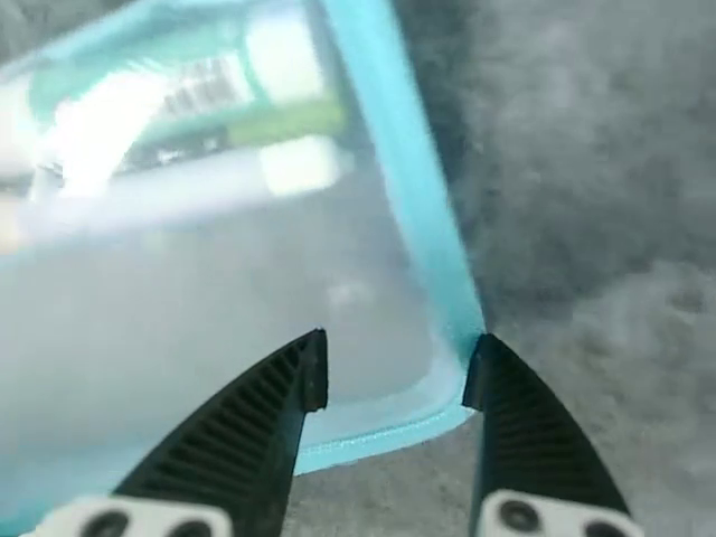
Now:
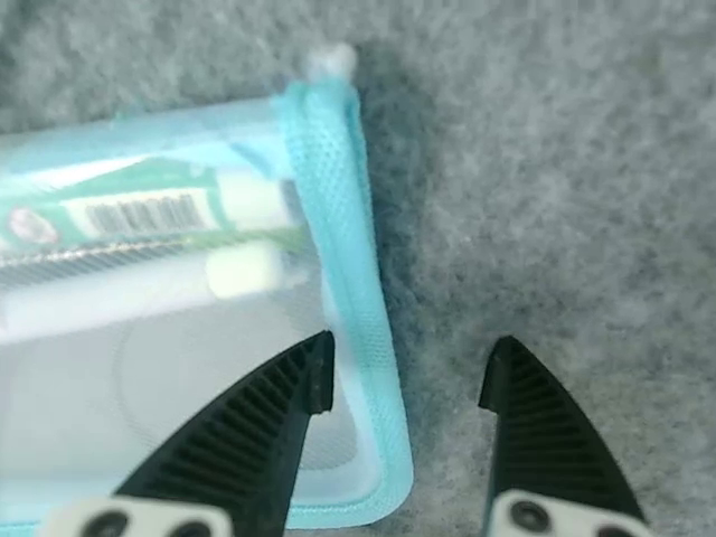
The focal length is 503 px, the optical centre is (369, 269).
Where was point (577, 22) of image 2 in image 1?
out of view
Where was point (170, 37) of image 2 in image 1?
out of view
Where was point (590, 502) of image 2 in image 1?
on the gripper
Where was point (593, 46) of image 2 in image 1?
out of view
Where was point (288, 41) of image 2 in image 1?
out of view
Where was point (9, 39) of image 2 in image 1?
out of view
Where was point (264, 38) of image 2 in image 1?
out of view
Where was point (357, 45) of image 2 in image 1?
out of view
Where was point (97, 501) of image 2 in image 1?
on the gripper
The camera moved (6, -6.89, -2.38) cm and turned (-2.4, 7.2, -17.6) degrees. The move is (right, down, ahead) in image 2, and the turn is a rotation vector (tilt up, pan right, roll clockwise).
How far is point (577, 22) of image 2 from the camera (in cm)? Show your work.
In image 1: out of view, so can't triangulate
Depth by eye ≈ 8.4 cm
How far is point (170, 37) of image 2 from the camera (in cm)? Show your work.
In image 1: out of view, so can't triangulate
Depth by eye ≈ 9.2 cm
